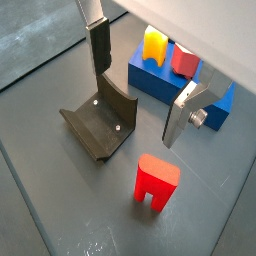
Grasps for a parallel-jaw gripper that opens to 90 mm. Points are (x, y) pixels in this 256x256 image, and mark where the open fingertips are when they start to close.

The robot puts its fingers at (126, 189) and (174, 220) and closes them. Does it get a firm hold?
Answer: No

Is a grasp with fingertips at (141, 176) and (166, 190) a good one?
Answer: No

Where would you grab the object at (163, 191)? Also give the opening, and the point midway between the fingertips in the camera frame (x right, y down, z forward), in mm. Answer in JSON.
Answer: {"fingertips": [[141, 149], [174, 217]], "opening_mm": 83, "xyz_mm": [44, 56, 220]}

